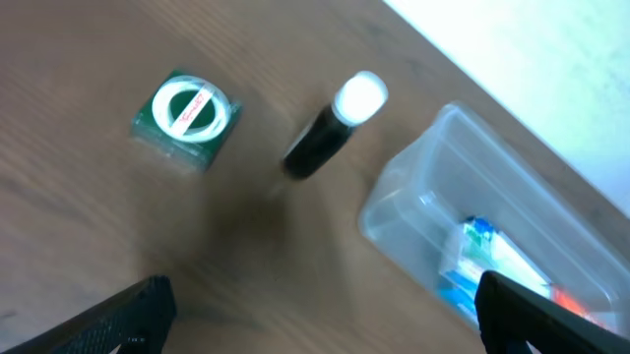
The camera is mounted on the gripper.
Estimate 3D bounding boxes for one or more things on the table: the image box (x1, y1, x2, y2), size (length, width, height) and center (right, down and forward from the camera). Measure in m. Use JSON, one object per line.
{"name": "black bottle with white cap", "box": [283, 71, 388, 180], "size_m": [0.047, 0.031, 0.113], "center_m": [0.009, -0.037, 0.275]}
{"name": "green box", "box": [132, 70, 242, 170], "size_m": [0.068, 0.064, 0.027], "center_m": [-0.104, -0.046, 0.268]}

